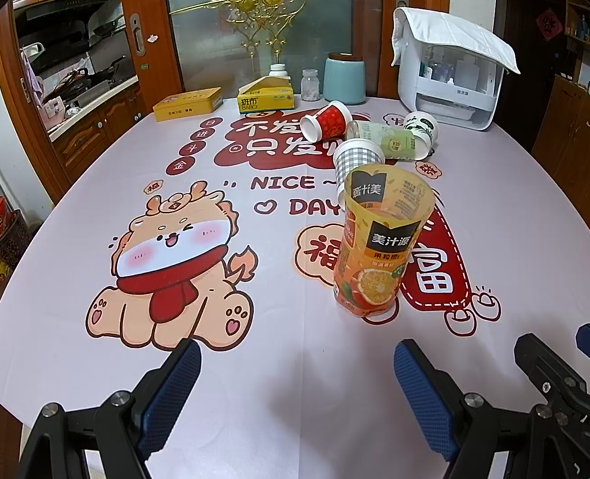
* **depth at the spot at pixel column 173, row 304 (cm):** 26
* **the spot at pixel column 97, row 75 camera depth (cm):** 130
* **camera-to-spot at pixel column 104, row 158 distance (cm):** 54
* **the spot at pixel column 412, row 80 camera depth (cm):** 54
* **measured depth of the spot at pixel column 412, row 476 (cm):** 14
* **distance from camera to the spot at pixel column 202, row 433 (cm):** 17
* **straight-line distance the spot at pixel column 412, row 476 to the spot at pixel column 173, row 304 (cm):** 28
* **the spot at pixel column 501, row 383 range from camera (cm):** 18
